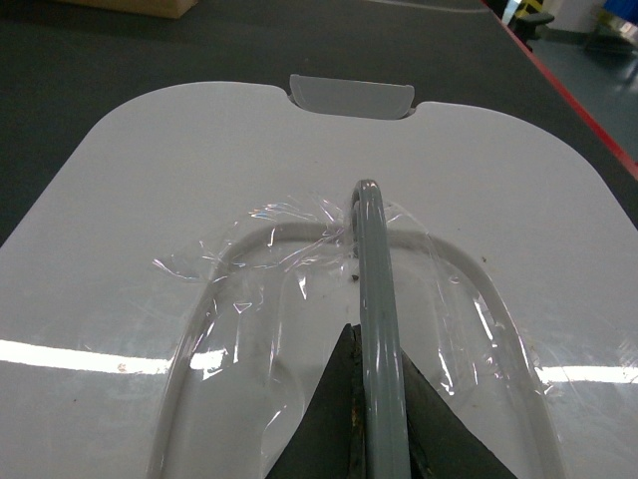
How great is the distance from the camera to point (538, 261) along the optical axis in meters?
0.145

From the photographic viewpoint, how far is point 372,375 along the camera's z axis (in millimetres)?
73

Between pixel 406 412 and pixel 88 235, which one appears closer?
pixel 406 412

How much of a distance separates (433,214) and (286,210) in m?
0.056

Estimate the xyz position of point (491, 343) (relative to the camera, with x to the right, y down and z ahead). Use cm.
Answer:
(5.0, 2.9, 12.2)

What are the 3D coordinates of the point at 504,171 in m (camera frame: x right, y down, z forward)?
(0.077, -0.034, 0.176)

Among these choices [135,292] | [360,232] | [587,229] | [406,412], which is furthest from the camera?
[587,229]

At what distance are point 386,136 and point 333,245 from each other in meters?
0.070

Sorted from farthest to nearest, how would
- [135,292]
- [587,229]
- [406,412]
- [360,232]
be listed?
[587,229]
[135,292]
[360,232]
[406,412]

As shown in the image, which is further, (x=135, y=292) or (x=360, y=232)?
(x=135, y=292)

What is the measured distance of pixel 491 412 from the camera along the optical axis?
109 millimetres

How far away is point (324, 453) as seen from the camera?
6.1 cm

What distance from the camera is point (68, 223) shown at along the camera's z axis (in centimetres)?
13.5

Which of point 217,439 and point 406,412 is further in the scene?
point 217,439

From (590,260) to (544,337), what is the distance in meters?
0.045

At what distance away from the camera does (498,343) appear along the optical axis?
122 mm

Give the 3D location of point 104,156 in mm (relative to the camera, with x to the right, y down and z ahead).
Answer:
(-89, -37, 159)

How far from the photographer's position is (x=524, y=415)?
10.9 centimetres

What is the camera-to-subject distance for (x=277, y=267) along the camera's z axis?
5.23 inches

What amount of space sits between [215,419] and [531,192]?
0.150 meters

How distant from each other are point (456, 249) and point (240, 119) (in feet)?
0.360

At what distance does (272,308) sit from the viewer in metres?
0.123

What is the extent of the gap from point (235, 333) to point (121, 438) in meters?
0.037
